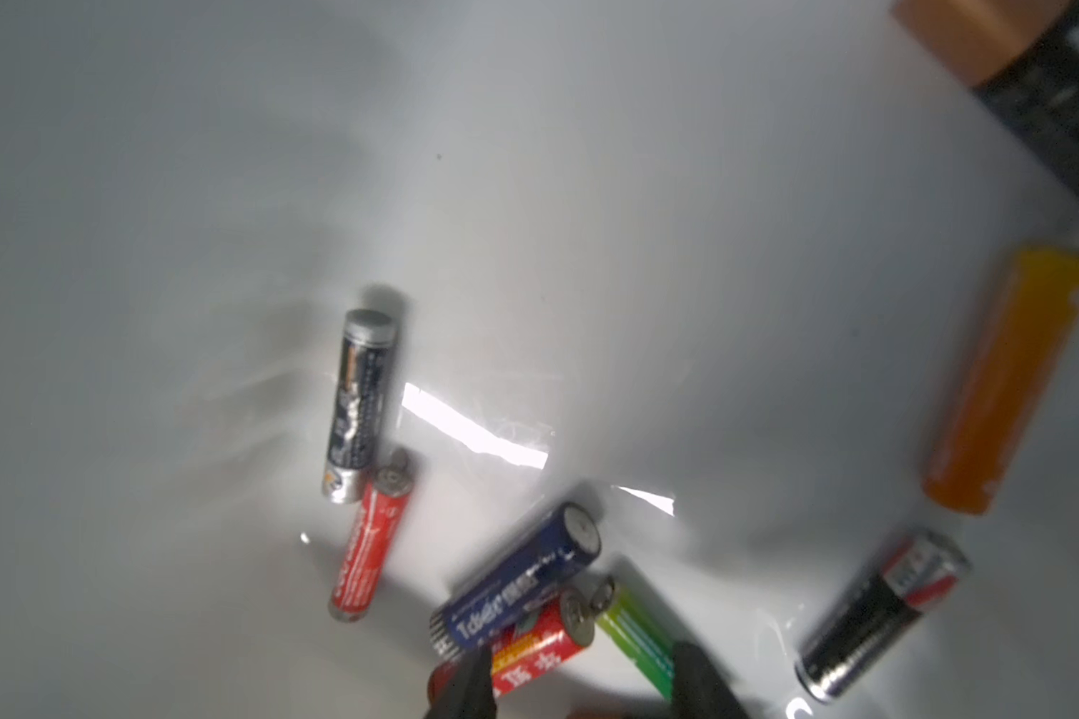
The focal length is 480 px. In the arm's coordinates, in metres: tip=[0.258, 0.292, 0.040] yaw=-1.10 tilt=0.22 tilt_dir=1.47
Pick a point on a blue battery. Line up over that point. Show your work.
Blue battery: at (523, 580)
Going straight down, the gripper lands at: (589, 576)
Error right in the image ~ -0.013 m
Error up in the image ~ 0.005 m
Image right, in the arm's axes = (cos(yaw), sin(yaw)) = (cos(-1.10), sin(-1.10)) = (0.454, -0.891)
Image up, in the arm's axes = (-sin(yaw), cos(yaw)) = (0.891, 0.454)
Move = error right * image right + error up * image up = -0.013 * (0.454, -0.891) + 0.005 * (0.891, 0.454) = (-0.001, 0.014) m
Goal = tip + move = (0.258, 0.292) + (-0.001, 0.014) = (0.257, 0.306) m
Distance to move = sqrt((-0.001)**2 + 0.014**2) = 0.014 m
Lined up before moving (within 0.02 m)? 0.014 < 0.02, so yes
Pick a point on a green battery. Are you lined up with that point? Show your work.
Green battery: at (642, 640)
Going straight down, the gripper lands at: (589, 576)
Error right in the image ~ 0.014 m
Error up in the image ~ -0.010 m
Image right, in the arm's axes = (cos(yaw), sin(yaw)) = (cos(-1.10), sin(-1.10)) = (0.454, -0.891)
Image up, in the arm's axes = (-sin(yaw), cos(yaw)) = (0.891, 0.454)
Move = error right * image right + error up * image up = 0.014 * (0.454, -0.891) + (-0.010) * (0.891, 0.454) = (-0.003, -0.017) m
Goal = tip + move = (0.258, 0.292) + (-0.003, -0.017) = (0.255, 0.275) m
Distance to move = sqrt((-0.003)**2 + (-0.017)**2) = 0.017 m
Lined up (within 0.02 m)? 0.017 < 0.02, so yes
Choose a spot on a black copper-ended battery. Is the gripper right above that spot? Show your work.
Black copper-ended battery: at (1004, 11)
Going straight down, the gripper lands at: (589, 576)
Error right in the image ~ 0.055 m
Error up in the image ~ 0.102 m
Image right, in the arm's axes = (cos(yaw), sin(yaw)) = (cos(-1.10), sin(-1.10)) = (0.454, -0.891)
Image up, in the arm's axes = (-sin(yaw), cos(yaw)) = (0.891, 0.454)
Move = error right * image right + error up * image up = 0.055 * (0.454, -0.891) + 0.102 * (0.891, 0.454) = (0.116, -0.003) m
Goal = tip + move = (0.258, 0.292) + (0.116, -0.003) = (0.374, 0.289) m
Distance to move = sqrt(0.116**2 + (-0.003)**2) = 0.116 m
Lined up (within 0.02 m)? 0.116 >= 0.02, so no
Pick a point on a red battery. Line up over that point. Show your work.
Red battery: at (389, 488)
Going straight down, the gripper lands at: (589, 576)
Error right in the image ~ -0.046 m
Error up in the image ~ 0.021 m
Image right, in the arm's axes = (cos(yaw), sin(yaw)) = (cos(-1.10), sin(-1.10)) = (0.454, -0.891)
Image up, in the arm's axes = (-sin(yaw), cos(yaw)) = (0.891, 0.454)
Move = error right * image right + error up * image up = -0.046 * (0.454, -0.891) + 0.021 * (0.891, 0.454) = (-0.002, 0.051) m
Goal = tip + move = (0.258, 0.292) + (-0.002, 0.051) = (0.256, 0.343) m
Distance to move = sqrt((-0.002)**2 + 0.051**2) = 0.051 m
Lined up before moving (within 0.02 m)? 0.051 >= 0.02, so no
